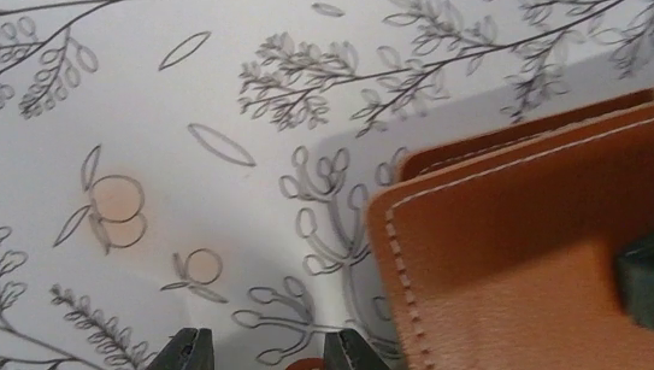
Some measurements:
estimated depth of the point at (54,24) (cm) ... 8.6
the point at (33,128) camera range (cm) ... 8.7
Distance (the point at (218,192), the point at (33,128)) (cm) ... 3.5
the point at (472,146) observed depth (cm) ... 10.7
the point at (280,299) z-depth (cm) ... 10.2
